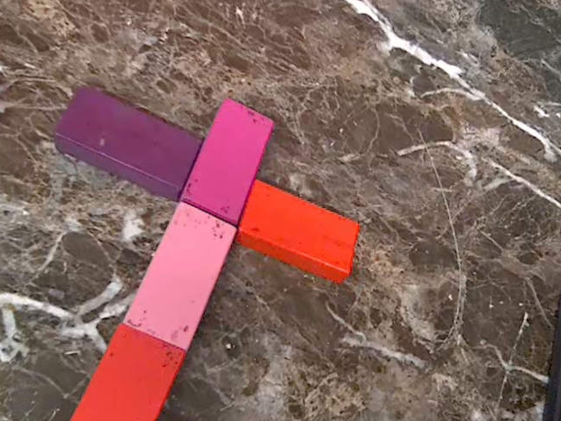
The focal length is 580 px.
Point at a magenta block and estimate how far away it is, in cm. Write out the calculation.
Pixel: (231, 153)
Edges: (208, 213), (250, 109)
Size in pixels = √((250 - 208)² + (213 - 109)²) = 112 px
Real size ≈ 5.9 cm
Depth = focal length × real size / size in pixels = 580 × 5.9 / 112 = 30.6 cm
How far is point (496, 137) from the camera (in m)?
0.395
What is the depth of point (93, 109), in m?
0.272
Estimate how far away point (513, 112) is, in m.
0.410
